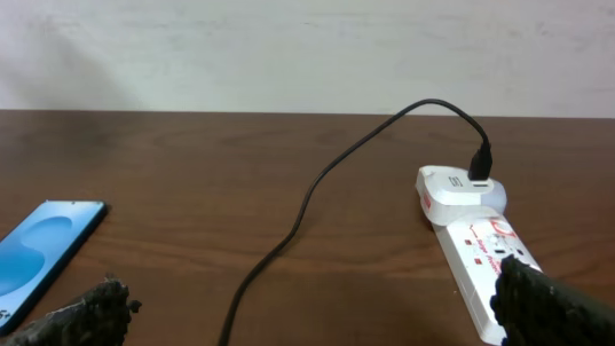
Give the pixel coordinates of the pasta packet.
Not found
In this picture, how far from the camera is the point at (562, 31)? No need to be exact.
539 mm
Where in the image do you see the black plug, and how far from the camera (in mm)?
(479, 171), 335 mm
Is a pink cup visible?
No
